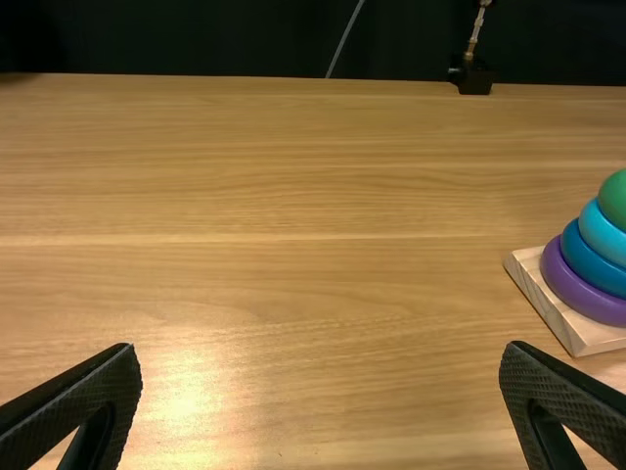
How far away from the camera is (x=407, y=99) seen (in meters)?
0.54

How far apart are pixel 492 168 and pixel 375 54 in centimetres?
27.2

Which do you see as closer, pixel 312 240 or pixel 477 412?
pixel 477 412

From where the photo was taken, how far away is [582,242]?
23.4 cm

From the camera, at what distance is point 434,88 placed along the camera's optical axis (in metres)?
0.57

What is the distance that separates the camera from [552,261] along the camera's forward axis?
0.839 ft

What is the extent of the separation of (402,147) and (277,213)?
0.18 meters

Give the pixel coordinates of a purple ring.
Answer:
[577,295]

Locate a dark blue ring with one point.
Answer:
[592, 267]

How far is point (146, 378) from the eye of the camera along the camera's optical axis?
218 mm

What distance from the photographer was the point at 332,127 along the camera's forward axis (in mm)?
461

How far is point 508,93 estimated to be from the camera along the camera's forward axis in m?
0.57

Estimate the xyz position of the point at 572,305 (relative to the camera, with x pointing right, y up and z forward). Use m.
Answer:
(0.164, -0.046, 0.242)

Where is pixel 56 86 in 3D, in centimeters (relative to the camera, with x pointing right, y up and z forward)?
(-35.3, 19.9, 51.3)

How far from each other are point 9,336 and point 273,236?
0.605ft

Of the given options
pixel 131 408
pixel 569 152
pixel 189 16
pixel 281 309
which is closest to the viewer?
pixel 131 408

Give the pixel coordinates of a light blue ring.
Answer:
(603, 236)

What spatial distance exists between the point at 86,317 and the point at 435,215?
0.28 meters

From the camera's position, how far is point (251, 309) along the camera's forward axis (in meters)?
0.26

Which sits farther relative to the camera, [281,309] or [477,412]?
[281,309]
